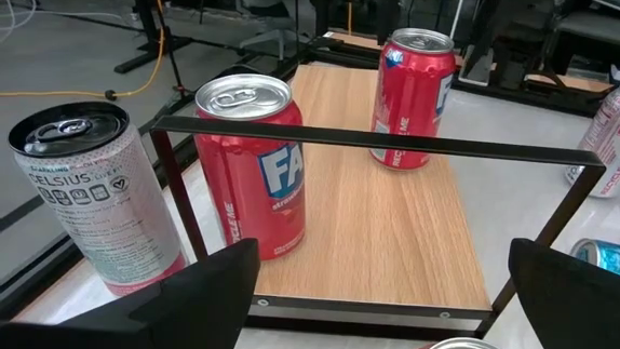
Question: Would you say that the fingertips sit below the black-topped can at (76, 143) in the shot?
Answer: yes

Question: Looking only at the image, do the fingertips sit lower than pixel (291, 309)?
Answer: no

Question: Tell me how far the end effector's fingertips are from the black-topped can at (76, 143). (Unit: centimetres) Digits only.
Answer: 16.9

